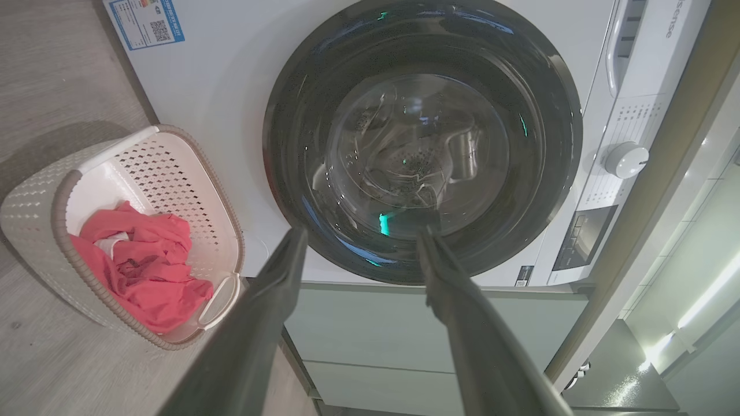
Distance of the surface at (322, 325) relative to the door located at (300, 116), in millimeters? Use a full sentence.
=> The estimated distance from the surface at (322, 325) to the door located at (300, 116) is 628 mm.
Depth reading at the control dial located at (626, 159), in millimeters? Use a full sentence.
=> The control dial located at (626, 159) appears at a camera distance of 416 mm.
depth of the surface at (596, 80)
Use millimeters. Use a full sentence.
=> The distance from the camera to the surface at (596, 80) comes out to 368 mm.
